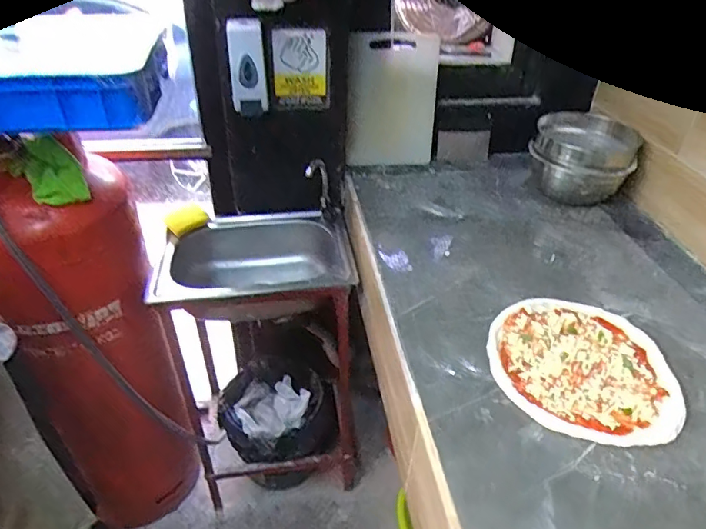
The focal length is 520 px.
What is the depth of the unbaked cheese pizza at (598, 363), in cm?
87.6
